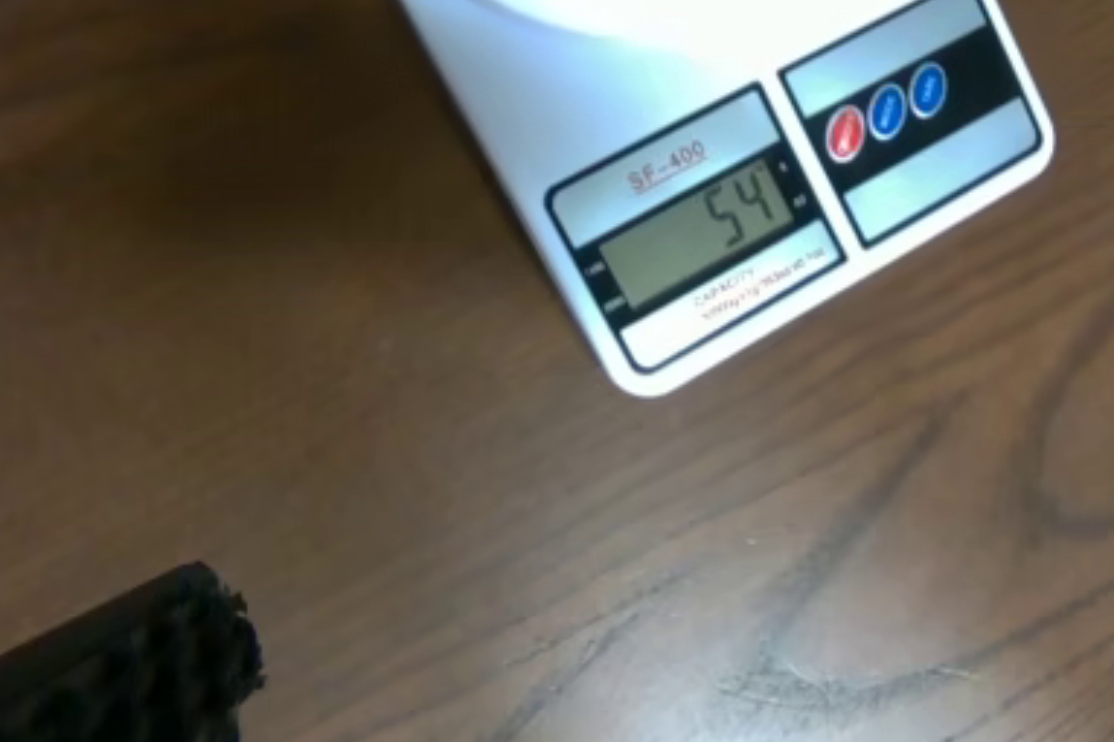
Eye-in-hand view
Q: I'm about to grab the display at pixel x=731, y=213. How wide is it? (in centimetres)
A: 1.9 cm.
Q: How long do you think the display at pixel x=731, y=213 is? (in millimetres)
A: 51 mm.
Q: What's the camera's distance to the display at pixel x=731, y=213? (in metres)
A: 0.255 m.
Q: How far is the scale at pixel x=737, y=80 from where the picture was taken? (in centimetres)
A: 25.4 cm.
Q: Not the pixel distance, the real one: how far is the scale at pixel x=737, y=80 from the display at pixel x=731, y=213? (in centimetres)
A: 3.6 cm.
